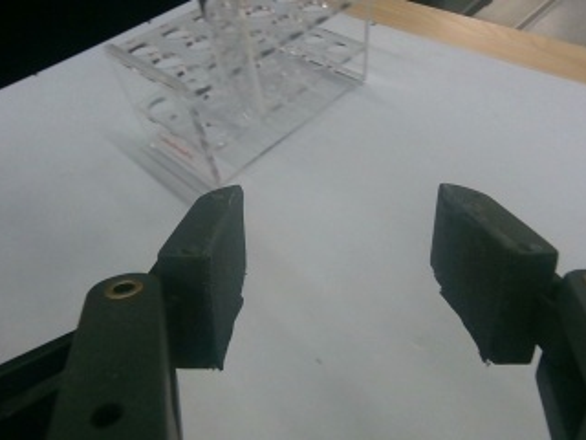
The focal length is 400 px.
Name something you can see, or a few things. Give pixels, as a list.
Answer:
- clear rack (244,83)

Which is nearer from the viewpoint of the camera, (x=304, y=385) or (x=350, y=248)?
(x=304, y=385)

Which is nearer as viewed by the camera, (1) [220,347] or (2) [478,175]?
(1) [220,347]

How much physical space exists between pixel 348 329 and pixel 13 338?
0.17 metres

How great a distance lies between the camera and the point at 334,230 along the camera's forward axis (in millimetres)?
225

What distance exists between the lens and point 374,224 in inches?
8.84

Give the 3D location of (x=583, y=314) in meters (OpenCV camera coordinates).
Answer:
(0.046, 0.015, 0.060)

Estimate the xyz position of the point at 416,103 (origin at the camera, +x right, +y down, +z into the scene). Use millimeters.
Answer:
(92, -86, 291)

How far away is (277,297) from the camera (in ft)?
0.66

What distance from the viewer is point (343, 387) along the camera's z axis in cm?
17.1

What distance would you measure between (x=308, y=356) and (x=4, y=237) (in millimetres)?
200

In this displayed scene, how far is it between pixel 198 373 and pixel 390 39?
0.32m

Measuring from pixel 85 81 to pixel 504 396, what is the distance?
389 millimetres

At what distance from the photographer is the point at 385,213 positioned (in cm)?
22.9

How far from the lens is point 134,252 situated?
23.0 cm

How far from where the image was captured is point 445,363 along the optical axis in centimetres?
17.2

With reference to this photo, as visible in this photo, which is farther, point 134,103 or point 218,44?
point 134,103

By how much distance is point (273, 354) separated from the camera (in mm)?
183
